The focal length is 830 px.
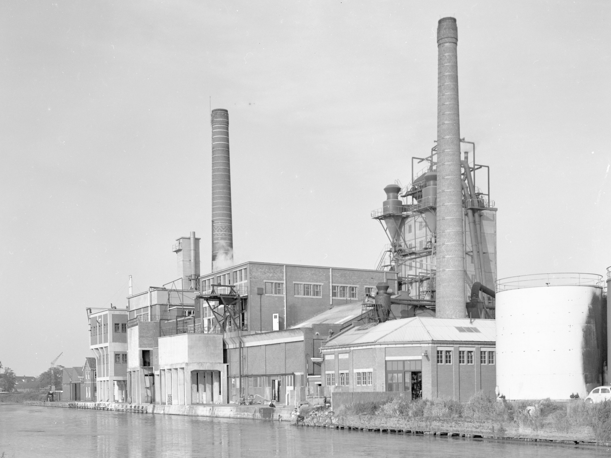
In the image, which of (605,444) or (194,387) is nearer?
(605,444)

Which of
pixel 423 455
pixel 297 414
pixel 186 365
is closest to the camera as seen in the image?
pixel 423 455

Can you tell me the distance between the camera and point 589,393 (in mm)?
40023

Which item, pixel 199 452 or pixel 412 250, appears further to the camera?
pixel 412 250

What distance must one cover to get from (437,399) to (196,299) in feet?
133

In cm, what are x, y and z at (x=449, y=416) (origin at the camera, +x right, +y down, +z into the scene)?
(673, 876, 3862)

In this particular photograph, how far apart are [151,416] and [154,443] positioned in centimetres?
2759

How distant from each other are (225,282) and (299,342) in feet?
46.8

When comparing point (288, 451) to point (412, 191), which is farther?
point (412, 191)

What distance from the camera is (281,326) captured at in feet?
224

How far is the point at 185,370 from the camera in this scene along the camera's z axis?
67193 millimetres

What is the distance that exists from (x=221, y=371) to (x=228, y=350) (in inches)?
72.8

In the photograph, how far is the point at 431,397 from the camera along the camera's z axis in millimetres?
47933

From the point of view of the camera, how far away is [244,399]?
2450 inches

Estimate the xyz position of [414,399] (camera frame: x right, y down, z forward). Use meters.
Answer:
(6.18, 9.64, 46.84)

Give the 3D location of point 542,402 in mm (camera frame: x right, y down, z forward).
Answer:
(10410, 7637, 36306)

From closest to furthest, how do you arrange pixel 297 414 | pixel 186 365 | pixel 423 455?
pixel 423 455 → pixel 297 414 → pixel 186 365

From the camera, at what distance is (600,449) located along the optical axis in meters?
31.5

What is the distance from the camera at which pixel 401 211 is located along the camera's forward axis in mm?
78682

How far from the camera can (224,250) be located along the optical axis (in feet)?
261

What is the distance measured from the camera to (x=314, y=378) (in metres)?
57.1

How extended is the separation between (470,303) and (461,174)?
43.8ft

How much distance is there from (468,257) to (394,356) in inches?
937
